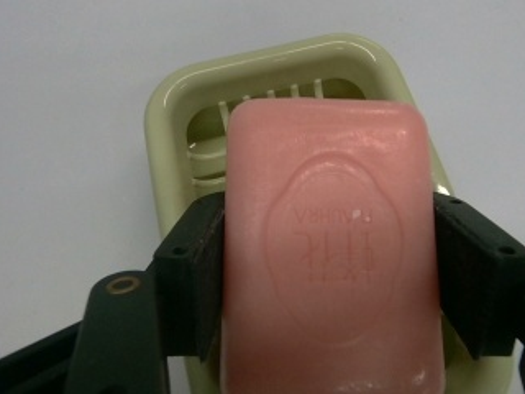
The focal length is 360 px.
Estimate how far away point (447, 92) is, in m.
0.150
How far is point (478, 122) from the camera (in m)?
0.146
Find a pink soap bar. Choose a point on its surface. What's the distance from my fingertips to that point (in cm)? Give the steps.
Where the fingertips would meet: pixel (317, 220), depth ~ 11.4 cm
Pink soap bar: pixel (332, 324), depth ~ 7.5 cm
Forward = object depth - fingertip depth = 7.5 - 11.4 = -3.9 cm
Right of the fingertips ~ 0.0 cm
Down from the fingertips ~ 1.9 cm
Distance = sqrt(forward**2 + right**2 + down**2) = sqrt((-3.9)**2 + 0.0**2 + 1.9**2) = 4.3 cm
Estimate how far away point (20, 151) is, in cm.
14.0
